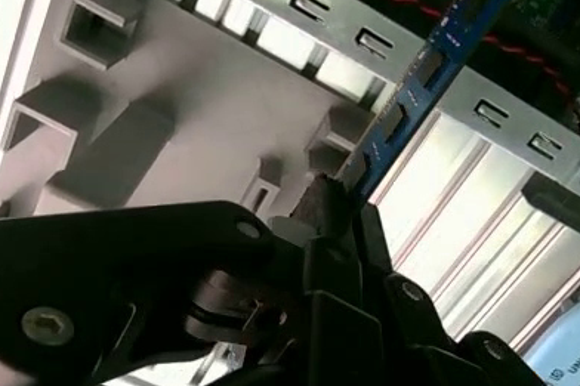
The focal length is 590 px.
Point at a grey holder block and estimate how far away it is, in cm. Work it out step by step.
Location: (96, 34)
Endpoints: (67, 14), (134, 33)
Span in the image = √((134 - 67)² + (33 - 14)²) = 70 px
Actual span ≈ 3.9 cm
Distance = focal length · actual span / span in the image = 590 · 3.9 / 70 = 32.9 cm
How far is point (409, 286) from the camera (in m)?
0.132
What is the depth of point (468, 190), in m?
0.383
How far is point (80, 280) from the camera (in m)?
0.085
